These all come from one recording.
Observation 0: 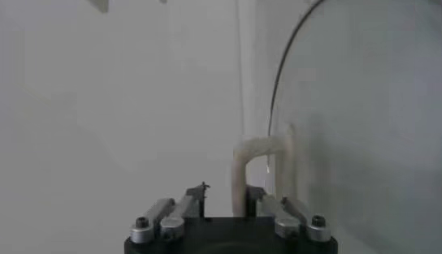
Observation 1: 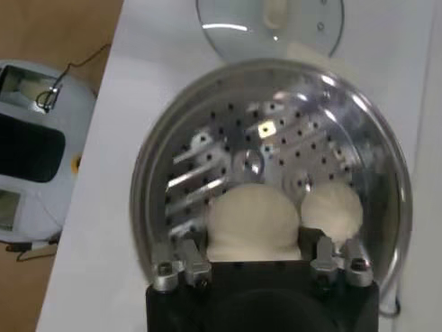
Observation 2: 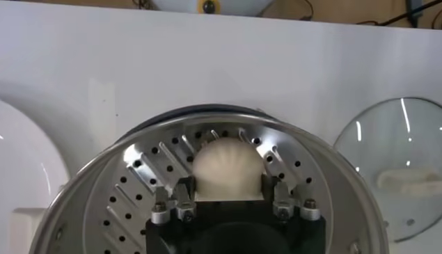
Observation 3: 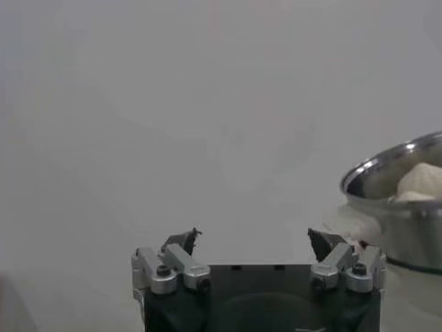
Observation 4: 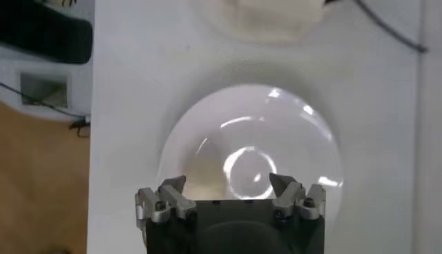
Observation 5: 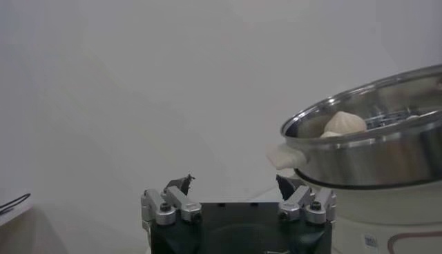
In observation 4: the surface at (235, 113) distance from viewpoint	39 cm
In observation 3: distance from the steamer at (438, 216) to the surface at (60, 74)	67 cm
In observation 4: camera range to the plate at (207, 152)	39 cm
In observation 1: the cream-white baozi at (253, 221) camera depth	23 cm
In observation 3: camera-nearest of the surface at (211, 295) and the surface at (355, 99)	The surface at (211, 295)
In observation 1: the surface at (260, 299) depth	13 cm
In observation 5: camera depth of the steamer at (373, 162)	26 cm
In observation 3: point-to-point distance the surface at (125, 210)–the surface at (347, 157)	50 cm
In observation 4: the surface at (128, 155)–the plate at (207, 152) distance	14 cm
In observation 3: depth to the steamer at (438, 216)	24 cm
